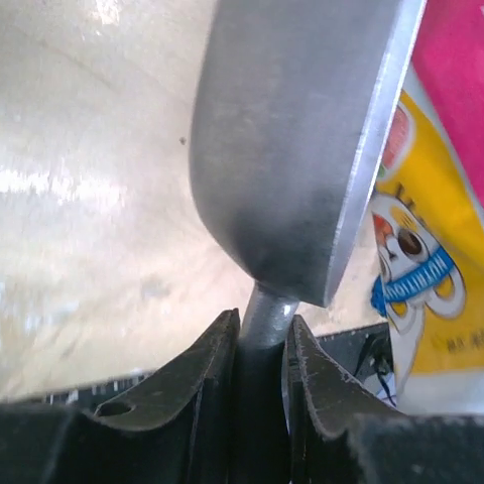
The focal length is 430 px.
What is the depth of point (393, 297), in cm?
32.2
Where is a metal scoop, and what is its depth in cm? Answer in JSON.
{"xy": [307, 57], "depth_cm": 8.3}
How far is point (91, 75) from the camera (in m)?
0.18
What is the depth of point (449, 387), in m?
0.29
